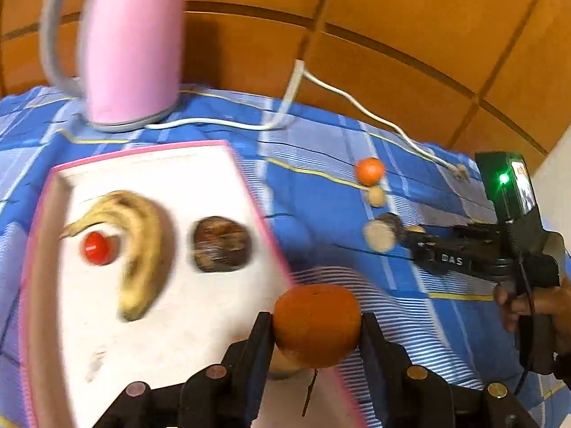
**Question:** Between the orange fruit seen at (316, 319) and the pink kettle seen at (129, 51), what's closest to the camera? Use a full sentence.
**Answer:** Of the orange fruit seen at (316, 319) and the pink kettle seen at (129, 51), the shallower in depth is the orange fruit.

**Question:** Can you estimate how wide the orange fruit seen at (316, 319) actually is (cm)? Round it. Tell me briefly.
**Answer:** The orange fruit seen at (316, 319) measures 4 centimetres across.

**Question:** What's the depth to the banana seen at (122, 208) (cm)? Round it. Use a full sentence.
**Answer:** The banana seen at (122, 208) is at a depth of 17 centimetres.

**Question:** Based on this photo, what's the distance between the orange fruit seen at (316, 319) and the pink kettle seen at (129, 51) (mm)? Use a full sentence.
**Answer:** The actual distance between the orange fruit seen at (316, 319) and the pink kettle seen at (129, 51) is close to 334 millimetres.

